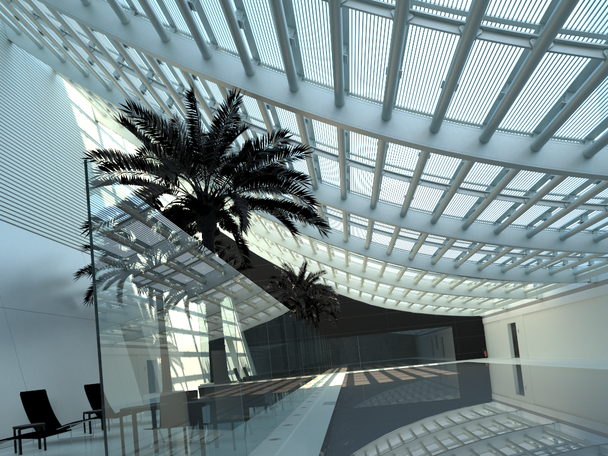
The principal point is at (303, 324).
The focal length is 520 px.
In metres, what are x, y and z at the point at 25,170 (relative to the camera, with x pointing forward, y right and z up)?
(15.79, -8.49, 4.69)

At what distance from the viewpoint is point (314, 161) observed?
14.8 m

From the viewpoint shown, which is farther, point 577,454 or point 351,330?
point 351,330

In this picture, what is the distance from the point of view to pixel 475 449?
20.4ft

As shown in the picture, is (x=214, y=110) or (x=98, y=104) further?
(x=98, y=104)

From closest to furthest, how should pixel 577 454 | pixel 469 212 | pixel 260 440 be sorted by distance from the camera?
pixel 577 454 < pixel 260 440 < pixel 469 212

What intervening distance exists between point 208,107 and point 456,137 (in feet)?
22.2

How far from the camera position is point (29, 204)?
605 inches

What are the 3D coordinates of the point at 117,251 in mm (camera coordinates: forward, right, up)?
(3653, -1314, 514)

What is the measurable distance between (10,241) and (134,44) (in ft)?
21.0

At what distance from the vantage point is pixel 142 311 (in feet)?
13.0

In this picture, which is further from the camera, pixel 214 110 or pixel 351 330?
pixel 351 330

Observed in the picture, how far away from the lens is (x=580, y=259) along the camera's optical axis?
18.4 meters

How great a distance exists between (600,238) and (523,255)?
12.1 feet

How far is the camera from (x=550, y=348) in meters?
27.0

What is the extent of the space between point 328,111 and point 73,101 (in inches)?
634

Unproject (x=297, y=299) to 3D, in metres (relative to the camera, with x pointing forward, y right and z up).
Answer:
(29.00, -0.38, 1.39)

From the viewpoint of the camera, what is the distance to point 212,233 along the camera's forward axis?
35.5ft

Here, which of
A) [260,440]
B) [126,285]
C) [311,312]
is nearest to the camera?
[126,285]

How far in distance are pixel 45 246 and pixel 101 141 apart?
10097mm

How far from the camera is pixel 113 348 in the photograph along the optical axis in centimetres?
343

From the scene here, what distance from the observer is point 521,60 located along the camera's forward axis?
25.5 ft

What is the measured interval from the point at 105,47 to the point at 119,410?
13.0m
